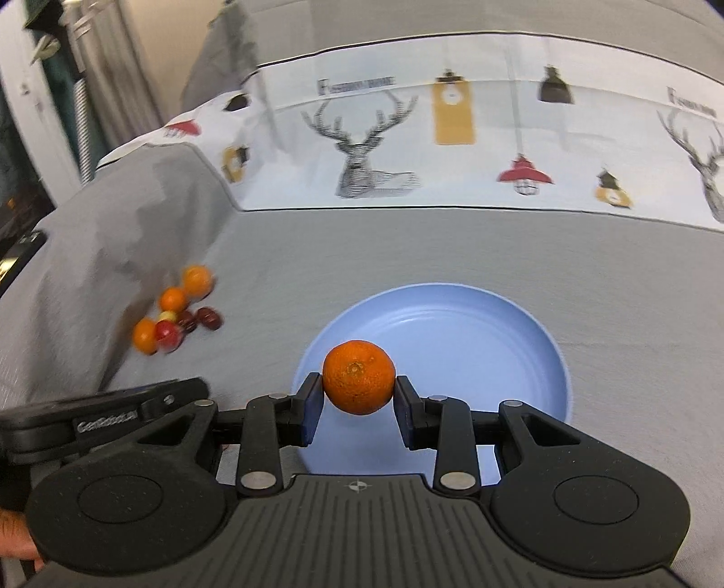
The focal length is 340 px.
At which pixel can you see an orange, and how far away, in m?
(358, 377), 0.132 m

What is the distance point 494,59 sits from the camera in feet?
1.27

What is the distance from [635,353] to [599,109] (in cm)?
38.6

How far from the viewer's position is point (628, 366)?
0.691ft

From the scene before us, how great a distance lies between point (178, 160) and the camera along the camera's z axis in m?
0.39

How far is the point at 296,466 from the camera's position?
21.9 cm

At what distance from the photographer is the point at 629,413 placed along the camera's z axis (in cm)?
18.4

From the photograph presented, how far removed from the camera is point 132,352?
32.9 centimetres

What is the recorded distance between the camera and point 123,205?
1.035ft

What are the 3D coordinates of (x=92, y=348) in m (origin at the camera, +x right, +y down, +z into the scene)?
(-0.279, 0.048, 0.267)

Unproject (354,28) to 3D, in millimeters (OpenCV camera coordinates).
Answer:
(-9, -455, 424)

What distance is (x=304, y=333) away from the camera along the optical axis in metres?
0.31

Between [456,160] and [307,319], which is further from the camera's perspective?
[456,160]

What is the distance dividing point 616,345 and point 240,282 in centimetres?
40.0

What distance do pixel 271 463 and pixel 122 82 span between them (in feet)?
3.52

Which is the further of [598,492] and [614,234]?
[614,234]

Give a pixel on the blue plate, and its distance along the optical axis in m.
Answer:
(520, 316), 0.247 m

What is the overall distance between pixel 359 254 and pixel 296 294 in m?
0.09

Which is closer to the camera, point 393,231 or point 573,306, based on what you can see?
point 573,306
